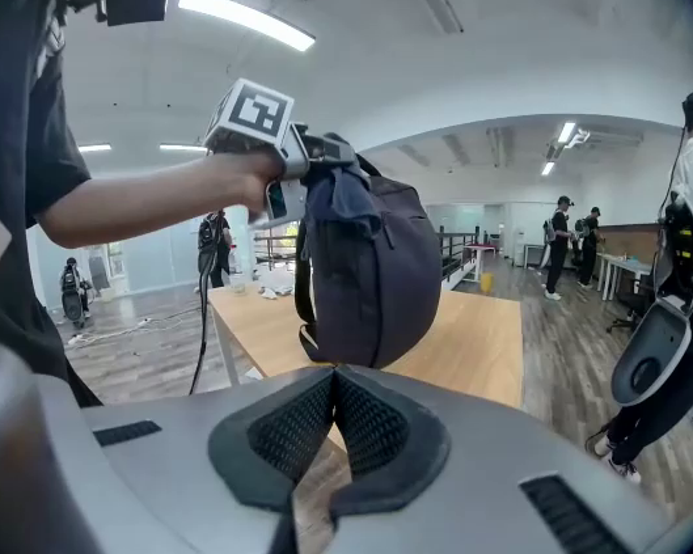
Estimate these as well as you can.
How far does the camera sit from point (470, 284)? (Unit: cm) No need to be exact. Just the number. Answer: 348
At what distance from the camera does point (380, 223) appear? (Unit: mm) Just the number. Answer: 286
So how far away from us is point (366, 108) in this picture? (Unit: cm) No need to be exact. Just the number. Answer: 224
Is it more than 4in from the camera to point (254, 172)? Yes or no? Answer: Yes.
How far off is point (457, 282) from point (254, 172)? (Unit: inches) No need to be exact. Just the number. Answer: 156
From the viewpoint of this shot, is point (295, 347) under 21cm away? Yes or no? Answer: No.
